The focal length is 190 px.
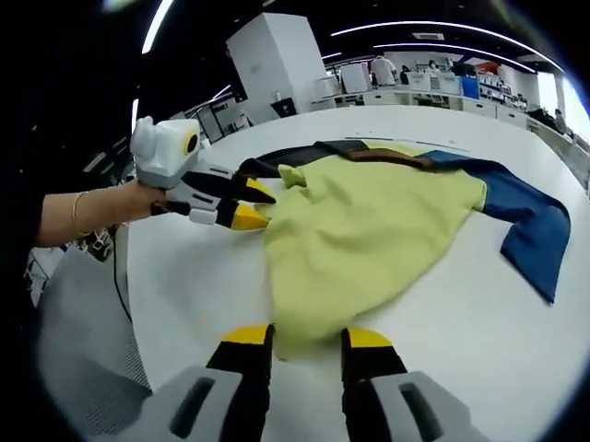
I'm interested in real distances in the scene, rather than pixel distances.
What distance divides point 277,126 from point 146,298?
999 millimetres

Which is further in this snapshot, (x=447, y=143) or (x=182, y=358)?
(x=447, y=143)

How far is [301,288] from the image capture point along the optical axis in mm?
128

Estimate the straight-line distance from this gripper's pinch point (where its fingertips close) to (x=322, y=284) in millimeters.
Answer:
23

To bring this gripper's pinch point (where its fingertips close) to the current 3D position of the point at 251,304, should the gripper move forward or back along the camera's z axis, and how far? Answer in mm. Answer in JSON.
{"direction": "forward", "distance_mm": 35}

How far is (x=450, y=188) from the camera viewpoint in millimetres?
181

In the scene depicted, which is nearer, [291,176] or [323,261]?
[323,261]

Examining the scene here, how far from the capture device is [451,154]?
8.56 inches

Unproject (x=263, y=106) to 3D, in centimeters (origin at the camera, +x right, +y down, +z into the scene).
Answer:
(-66.3, -212.1, 259.0)

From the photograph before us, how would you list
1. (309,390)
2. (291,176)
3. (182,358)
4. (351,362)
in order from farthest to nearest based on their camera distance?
1. (291,176)
2. (182,358)
3. (309,390)
4. (351,362)

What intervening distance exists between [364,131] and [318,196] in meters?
0.355

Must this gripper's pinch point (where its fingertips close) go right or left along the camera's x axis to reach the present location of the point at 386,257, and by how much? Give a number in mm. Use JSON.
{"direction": "right", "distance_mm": 56}

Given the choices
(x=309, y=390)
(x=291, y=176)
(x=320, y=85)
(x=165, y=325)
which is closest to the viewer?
(x=309, y=390)

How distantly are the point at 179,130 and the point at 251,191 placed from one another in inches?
4.96

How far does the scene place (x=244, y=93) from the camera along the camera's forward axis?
2.564 m

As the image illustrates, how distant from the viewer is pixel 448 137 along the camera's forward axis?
12.35 inches

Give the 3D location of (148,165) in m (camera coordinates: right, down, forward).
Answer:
(-0.159, -0.073, 0.142)

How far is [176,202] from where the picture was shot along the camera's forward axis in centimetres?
17.8

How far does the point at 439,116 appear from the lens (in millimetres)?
467

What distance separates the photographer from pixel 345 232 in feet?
0.513

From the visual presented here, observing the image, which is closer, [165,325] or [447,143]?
[165,325]

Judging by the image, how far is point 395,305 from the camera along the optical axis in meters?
0.123

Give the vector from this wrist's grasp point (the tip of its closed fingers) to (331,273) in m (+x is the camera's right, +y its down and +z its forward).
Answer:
(0.008, -0.029, 0.006)

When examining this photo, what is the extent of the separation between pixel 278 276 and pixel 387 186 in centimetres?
17.8

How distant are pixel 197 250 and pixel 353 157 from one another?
0.945 ft

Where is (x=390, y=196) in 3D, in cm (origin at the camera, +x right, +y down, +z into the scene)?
(10.2, -4.7, 21.0)

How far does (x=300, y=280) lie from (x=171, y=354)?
15.9 cm
